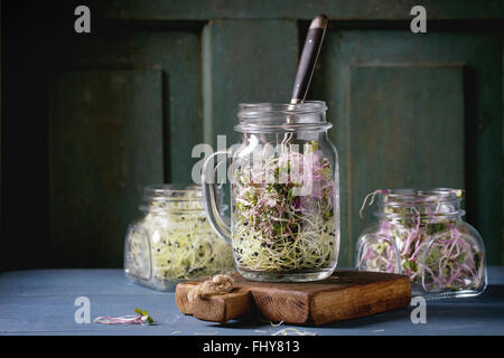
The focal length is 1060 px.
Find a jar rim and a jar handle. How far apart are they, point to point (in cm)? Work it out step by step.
Jar rim: pixel (282, 116), depth ≈ 80.5 cm
Jar handle: pixel (213, 199), depth ≈ 84.6 cm
Gap across the image ≈ 8.4 cm
Depth gap = 84.6 − 80.5 = 4.1 cm
Total distance = √(gap across the image² + depth gap²) = √(8.4² + 4.1²) = 9.3 cm
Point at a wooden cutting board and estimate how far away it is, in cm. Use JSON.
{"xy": [301, 299], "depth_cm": 75.1}
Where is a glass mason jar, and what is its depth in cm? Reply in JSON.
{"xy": [280, 192], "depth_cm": 78.4}
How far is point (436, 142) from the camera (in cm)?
110.7
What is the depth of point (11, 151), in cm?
110.2
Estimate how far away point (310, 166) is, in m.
0.795
